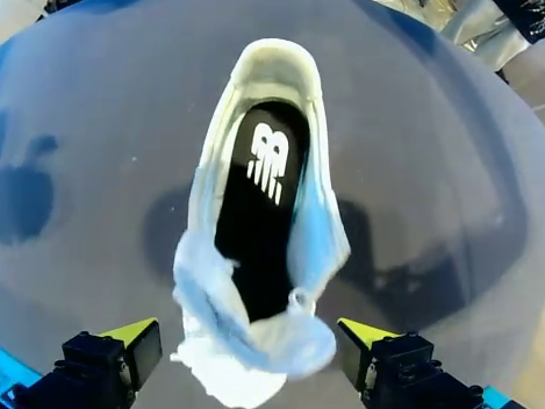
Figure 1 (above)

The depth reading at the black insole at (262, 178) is 189 millimeters.
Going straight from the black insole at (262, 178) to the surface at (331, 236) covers 84 millimeters.
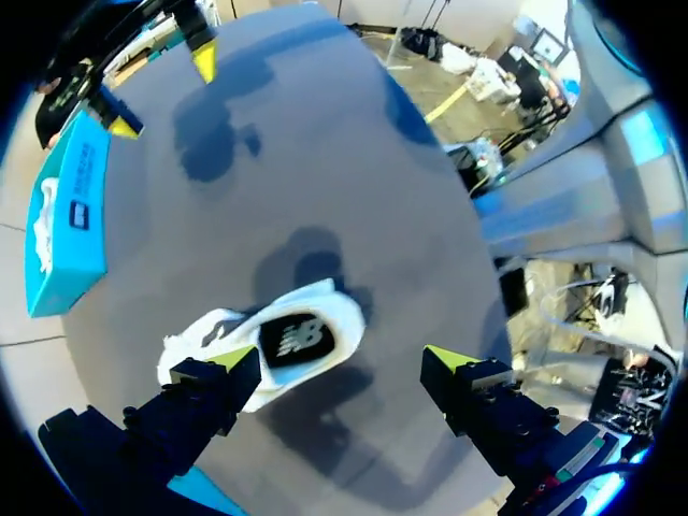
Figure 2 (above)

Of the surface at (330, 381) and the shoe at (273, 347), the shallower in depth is the shoe at (273, 347).
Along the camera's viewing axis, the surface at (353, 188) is 302 millimeters out.
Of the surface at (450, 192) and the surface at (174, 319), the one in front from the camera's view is the surface at (174, 319).
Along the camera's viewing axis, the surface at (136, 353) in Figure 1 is 66 millimeters out.
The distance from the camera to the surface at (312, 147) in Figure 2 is 301 millimeters.
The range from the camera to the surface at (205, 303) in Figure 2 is 270 millimeters.
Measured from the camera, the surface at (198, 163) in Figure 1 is 221 millimeters away.
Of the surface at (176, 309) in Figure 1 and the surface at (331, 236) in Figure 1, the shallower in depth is the surface at (331, 236) in Figure 1.
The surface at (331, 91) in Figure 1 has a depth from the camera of 238 millimeters.
